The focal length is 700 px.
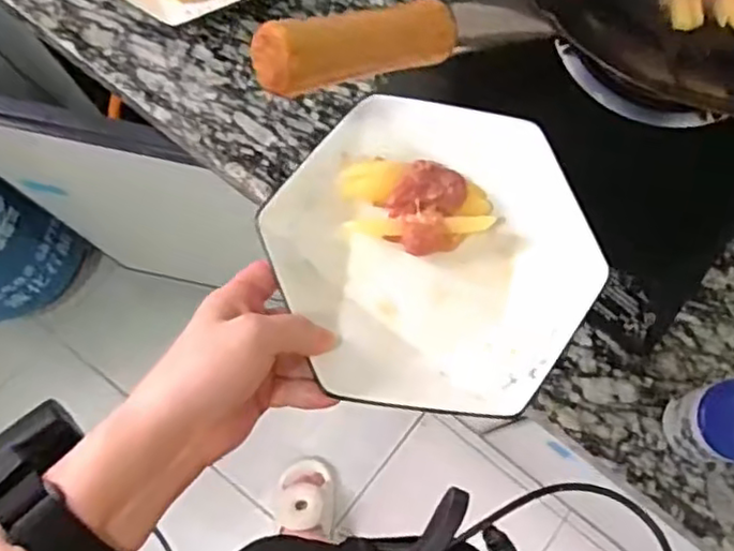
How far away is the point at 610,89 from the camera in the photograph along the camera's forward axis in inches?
24.70

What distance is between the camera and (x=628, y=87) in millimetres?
620

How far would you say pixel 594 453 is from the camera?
54.1cm

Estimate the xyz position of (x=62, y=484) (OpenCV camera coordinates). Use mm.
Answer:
(-133, 93, 323)

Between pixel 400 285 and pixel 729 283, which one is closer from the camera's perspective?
pixel 400 285

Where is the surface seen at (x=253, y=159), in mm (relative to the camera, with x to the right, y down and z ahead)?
(-96, -101, 625)

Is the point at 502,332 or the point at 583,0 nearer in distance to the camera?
the point at 502,332

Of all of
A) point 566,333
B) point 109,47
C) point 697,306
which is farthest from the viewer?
point 109,47

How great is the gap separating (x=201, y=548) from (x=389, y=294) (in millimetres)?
918

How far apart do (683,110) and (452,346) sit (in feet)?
1.167

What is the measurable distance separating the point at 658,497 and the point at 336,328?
0.307m

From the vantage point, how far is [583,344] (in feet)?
1.837

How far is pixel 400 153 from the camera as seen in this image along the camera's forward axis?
452 millimetres

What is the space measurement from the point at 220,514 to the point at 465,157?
948 mm

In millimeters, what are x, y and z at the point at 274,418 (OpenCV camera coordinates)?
(-158, 256, 1267)

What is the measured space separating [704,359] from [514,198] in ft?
0.809

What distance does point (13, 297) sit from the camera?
1.245 meters

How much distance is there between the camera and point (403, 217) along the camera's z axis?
0.433 metres

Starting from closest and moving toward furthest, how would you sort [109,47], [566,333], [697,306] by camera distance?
[566,333] → [697,306] → [109,47]

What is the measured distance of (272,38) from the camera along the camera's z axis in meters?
0.329

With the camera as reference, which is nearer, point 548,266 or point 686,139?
point 548,266

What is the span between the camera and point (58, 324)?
1471 millimetres

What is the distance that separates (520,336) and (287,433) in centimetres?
91.7
